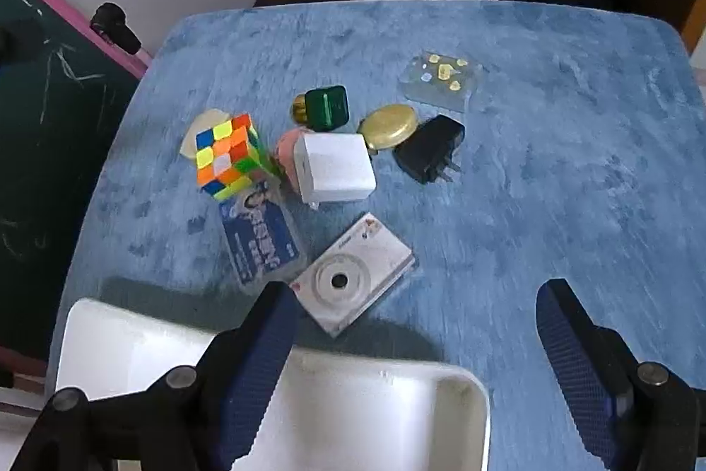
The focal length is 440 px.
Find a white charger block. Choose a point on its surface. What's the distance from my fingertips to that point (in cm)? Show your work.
Where the fingertips would meet: pixel (422, 293), depth ≈ 12.9 cm
White charger block: pixel (331, 163), depth ≈ 34.1 cm
Forward = object depth - fingertip depth = 34.1 - 12.9 = 21.2 cm
Right of the fingertips ≈ -7.0 cm
Down from the fingertips ≈ -4.4 cm
Straight-line distance = √(forward² + right² + down²) = √(21.2² + (-7.0)² + (-4.4)²) = 22.8 cm
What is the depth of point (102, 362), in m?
0.27
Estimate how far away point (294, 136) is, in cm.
38.8
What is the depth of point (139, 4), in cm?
87.9
